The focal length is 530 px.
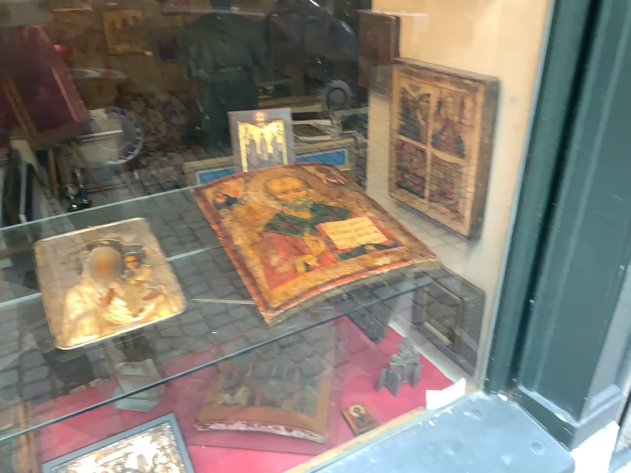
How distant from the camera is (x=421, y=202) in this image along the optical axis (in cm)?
94

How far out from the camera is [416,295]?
1044mm

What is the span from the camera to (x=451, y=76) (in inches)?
33.0

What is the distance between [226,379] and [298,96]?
20.2 inches

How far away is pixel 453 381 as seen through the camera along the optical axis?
4.36 feet

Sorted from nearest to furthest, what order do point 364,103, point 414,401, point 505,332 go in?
point 364,103
point 505,332
point 414,401

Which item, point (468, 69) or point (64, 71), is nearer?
point (64, 71)

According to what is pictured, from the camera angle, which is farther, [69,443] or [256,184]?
[69,443]

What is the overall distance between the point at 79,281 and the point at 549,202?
2.76ft

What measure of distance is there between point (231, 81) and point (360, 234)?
477 millimetres

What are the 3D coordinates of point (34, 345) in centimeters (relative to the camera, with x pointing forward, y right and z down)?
(70, -37, 14)

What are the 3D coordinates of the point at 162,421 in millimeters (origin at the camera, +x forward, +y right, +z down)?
(1114, -312, 391)

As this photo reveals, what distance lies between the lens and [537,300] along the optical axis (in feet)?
3.64

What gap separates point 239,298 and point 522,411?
0.77 metres

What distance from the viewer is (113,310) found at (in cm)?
92

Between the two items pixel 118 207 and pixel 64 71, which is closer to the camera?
pixel 64 71

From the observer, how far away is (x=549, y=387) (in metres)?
1.17

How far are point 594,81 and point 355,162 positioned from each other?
0.43 metres

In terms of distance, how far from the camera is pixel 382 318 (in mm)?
1004

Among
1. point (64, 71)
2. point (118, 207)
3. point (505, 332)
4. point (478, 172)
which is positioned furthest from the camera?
point (505, 332)

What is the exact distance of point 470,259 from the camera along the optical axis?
119cm

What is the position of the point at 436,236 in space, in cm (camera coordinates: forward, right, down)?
(134, 32, 0)

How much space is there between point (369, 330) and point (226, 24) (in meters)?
0.61
